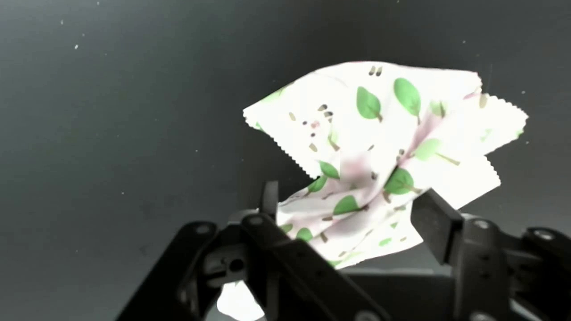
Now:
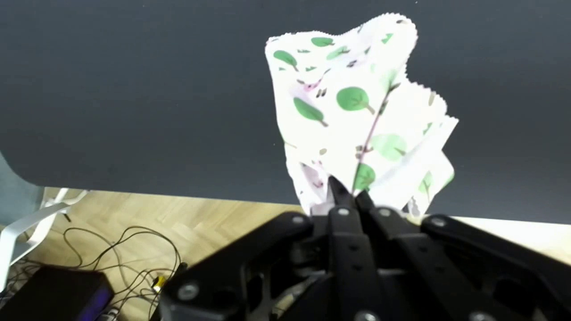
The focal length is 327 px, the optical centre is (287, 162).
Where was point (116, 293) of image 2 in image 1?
out of view
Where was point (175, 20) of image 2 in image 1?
[19, 288]
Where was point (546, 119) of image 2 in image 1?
out of view
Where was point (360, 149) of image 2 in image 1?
moved
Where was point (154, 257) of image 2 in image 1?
out of view
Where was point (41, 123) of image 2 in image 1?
out of view
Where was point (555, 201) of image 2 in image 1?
out of view
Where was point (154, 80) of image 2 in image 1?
out of view
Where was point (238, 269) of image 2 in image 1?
on the gripper
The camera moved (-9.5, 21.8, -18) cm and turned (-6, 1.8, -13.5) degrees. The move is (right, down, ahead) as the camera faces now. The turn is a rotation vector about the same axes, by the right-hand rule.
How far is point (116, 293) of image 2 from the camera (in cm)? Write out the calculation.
In image 1: out of view, so can't triangulate
Depth by eye ~ 223.4 cm
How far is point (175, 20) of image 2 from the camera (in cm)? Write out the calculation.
In image 1: (19, 288)
Lens distortion: small
With the camera's turn undone = (19, 288) rotated by (6, -1.8, 13.5) degrees = (-10, 187)
Shift in x = -10 - 175 = -185 px
Pixels from centre = -10 - 287 = -297 px
Depth = (focal length * move right - pixels from centre * move ahead) / shift = (327 * (-9.5) - (-297) * (-18)) / (-185) = (-3106.5 - 5346) / (-185) = -8452.5 / (-185) = 45.7 cm
